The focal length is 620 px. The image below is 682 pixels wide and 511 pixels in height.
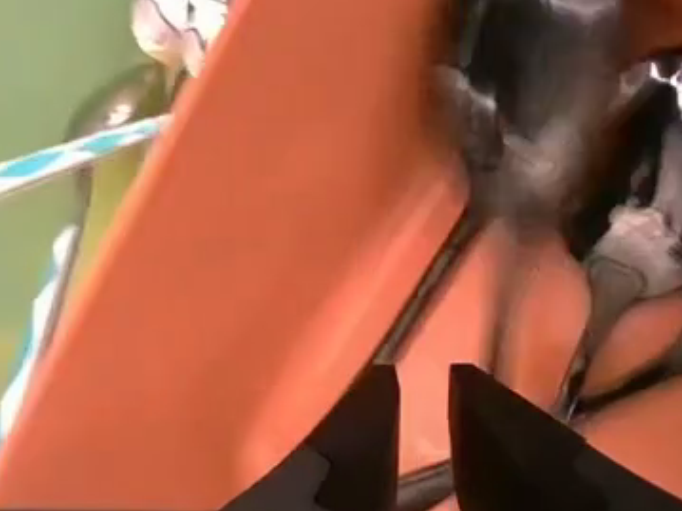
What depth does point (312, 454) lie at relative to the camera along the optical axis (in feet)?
0.228

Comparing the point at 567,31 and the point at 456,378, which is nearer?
the point at 456,378

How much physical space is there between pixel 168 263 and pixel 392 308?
0.068 meters

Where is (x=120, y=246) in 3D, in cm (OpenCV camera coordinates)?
(-4.2, -0.2, 11.9)

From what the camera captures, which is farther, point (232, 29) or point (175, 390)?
point (175, 390)

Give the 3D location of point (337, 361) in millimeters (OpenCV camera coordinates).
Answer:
(-1, 31, 177)

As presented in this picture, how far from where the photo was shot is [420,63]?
0.142 m

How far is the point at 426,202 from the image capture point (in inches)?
6.68

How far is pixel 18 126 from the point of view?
22.6 centimetres

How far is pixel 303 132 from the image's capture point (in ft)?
0.434

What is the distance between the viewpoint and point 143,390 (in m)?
0.143

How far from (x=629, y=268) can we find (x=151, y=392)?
0.114 meters

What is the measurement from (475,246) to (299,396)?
0.221 feet

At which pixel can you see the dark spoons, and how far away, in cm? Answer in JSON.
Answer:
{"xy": [662, 200], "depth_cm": 12.9}

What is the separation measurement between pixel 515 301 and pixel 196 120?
92mm

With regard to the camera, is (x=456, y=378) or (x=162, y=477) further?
(x=162, y=477)

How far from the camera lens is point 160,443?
15.6 cm

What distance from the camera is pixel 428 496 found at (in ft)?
0.533
